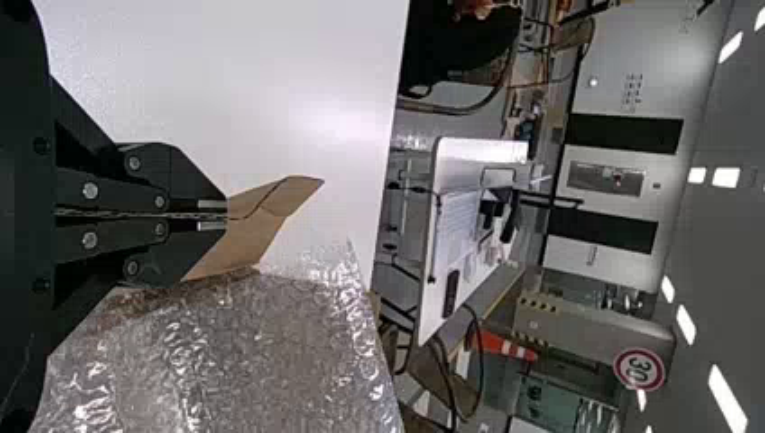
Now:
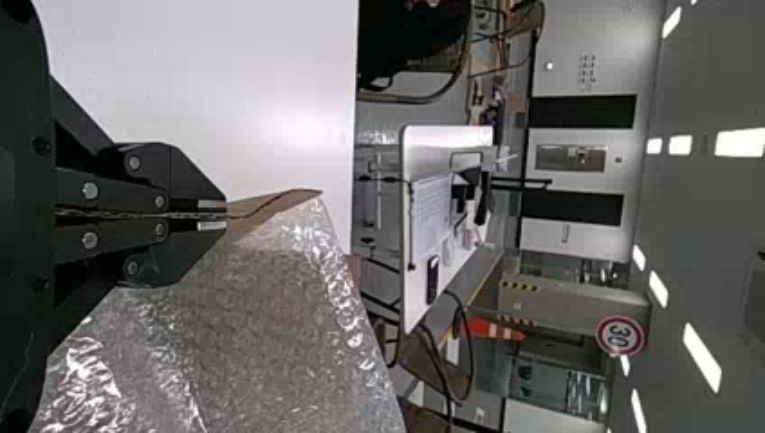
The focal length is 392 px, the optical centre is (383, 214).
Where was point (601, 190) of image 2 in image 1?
[635, 215]
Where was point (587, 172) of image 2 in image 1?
[621, 195]
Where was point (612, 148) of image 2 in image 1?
[651, 173]
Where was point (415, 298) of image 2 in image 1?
[432, 312]
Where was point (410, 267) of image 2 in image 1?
[430, 280]
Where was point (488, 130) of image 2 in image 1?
[522, 146]
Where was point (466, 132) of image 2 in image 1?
[501, 148]
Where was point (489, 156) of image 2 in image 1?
[522, 174]
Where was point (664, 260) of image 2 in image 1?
[695, 296]
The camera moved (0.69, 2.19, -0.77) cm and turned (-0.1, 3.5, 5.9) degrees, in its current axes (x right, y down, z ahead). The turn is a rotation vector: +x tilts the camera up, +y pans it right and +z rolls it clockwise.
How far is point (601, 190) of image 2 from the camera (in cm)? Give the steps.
Same point in image 1: (635, 215)
Lens distortion: small
Corrected for the turn = (635, 215) rotated by (0.1, -3.5, -5.9) degrees = (601, 191)
Shift in y = 191 - 190 = 1 px, too small to triangulate
Estimated depth ≈ 873.1 cm
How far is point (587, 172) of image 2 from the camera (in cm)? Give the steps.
Same point in image 1: (621, 195)
Lens distortion: small
Corrected for the turn = (621, 195) rotated by (0.1, -3.5, -5.9) degrees = (586, 173)
Shift in x = 586 - 587 = -1 px, too small to triangulate
Estimated depth ≈ 879.7 cm
